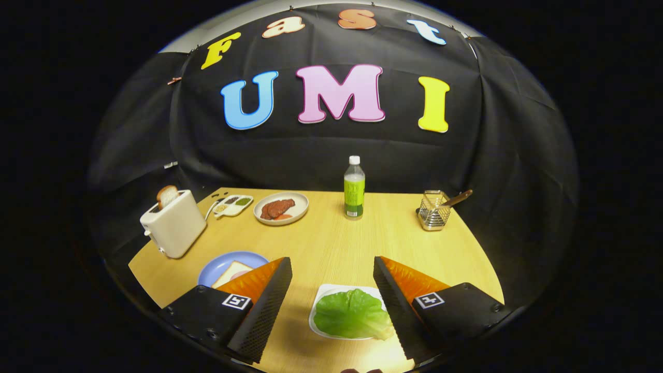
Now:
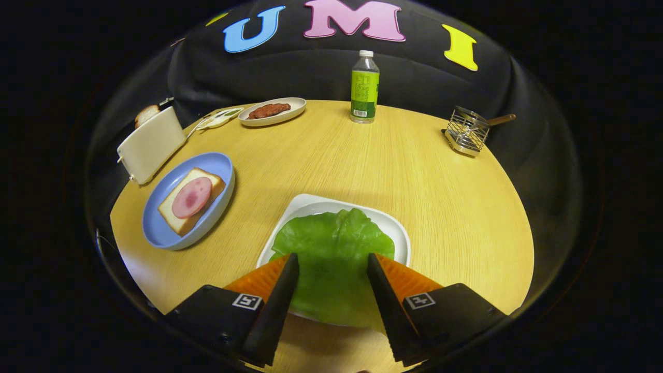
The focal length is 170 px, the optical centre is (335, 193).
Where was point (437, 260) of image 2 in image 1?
hidden
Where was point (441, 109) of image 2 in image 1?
[415, 182]
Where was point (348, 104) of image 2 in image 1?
[341, 198]
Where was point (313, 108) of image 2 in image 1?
[313, 204]
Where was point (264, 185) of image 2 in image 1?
[296, 278]
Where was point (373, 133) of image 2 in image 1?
[363, 228]
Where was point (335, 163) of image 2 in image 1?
[340, 260]
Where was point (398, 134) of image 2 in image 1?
[381, 226]
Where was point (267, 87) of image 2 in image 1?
[268, 175]
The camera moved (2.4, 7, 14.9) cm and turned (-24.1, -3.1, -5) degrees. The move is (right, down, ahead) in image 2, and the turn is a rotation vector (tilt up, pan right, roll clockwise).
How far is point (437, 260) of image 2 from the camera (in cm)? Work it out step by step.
Match in image 1: hidden, so can't triangulate
Depth ≈ 15.0 cm
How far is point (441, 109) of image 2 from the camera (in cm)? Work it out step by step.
Match in image 1: (415, 182)
Lens distortion: too large to triangulate
Depth ≈ 48.8 cm
